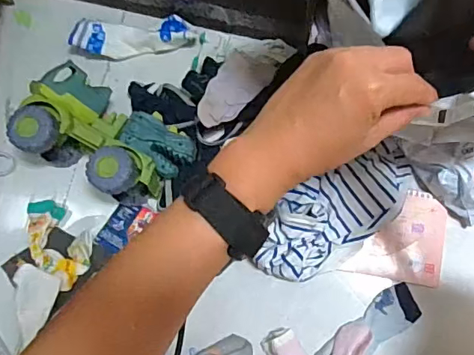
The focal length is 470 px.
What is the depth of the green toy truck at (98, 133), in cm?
64.4
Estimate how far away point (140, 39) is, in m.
0.695
